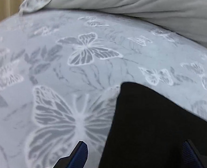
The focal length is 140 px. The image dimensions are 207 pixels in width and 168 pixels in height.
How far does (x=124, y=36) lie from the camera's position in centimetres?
39.1

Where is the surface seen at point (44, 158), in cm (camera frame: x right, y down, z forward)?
(-6.7, 7.5, 13.1)

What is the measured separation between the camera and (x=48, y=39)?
32.8 cm

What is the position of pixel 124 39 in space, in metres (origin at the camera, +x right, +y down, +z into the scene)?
(0.052, -0.119, 0.373)

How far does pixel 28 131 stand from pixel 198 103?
27.1 cm

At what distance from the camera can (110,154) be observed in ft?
0.432

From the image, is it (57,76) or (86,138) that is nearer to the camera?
(86,138)

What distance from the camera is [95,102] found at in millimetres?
197

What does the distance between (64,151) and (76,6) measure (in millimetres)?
555

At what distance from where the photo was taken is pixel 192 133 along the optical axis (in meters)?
0.155

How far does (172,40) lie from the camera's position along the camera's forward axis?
44.7cm

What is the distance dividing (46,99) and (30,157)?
8.4cm

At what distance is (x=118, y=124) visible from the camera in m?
0.159

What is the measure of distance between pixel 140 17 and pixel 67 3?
12.06 inches

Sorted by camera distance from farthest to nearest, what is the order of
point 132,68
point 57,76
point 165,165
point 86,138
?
point 132,68, point 57,76, point 86,138, point 165,165

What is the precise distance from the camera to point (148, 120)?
0.547 feet

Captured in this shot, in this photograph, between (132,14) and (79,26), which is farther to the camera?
(132,14)

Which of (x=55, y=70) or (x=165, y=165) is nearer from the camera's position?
(x=165, y=165)

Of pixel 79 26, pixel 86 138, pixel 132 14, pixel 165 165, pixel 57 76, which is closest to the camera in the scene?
pixel 165 165

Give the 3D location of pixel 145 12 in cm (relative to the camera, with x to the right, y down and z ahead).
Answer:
(14.6, -28.6, 50.5)

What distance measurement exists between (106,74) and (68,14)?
1.288 feet

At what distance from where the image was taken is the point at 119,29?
17.12 inches

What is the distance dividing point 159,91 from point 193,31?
415 millimetres
